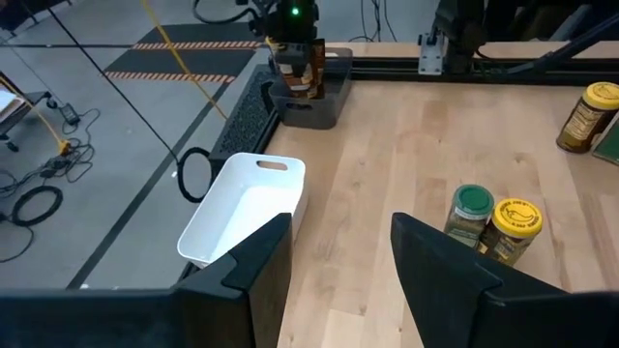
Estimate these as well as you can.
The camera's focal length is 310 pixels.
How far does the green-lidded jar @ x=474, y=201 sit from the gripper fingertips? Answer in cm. 32.0
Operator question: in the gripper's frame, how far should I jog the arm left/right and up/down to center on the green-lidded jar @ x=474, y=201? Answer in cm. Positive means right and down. (18.2, 9.8)
